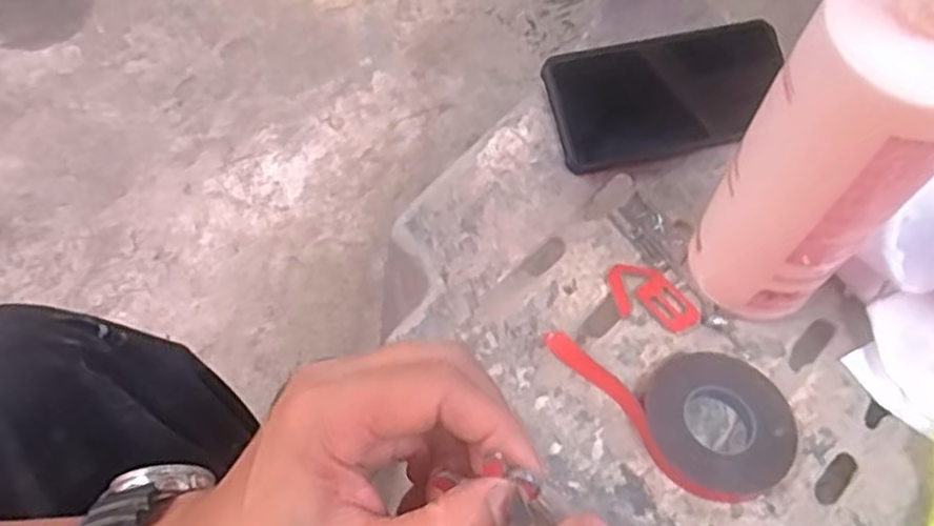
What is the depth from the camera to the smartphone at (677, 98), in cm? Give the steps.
Edges: (550, 107), (783, 63)
Actual span parallel to the image plane ≈ 16.3 cm
Apparent span = √((783 − 550)² + (107 − 63)²) = 237 px
Focal length ≈ 740 px
Depth = focal length × actual span ÷ apparent span = 740 × 16.3 ÷ 237 = 50.9 cm
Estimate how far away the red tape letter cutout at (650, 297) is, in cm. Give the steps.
Edges: (607, 285), (700, 313)
Actual span parallel to the image plane ≈ 6.0 cm
Apparent span = √((700 − 607)² + (313 − 285)²) = 97 px
Depth = focal length × actual span ÷ apparent span = 740 × 6.0 ÷ 97 = 45.8 cm
